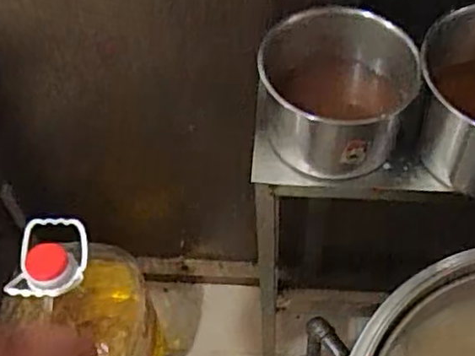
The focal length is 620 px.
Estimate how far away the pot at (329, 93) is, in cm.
80.1
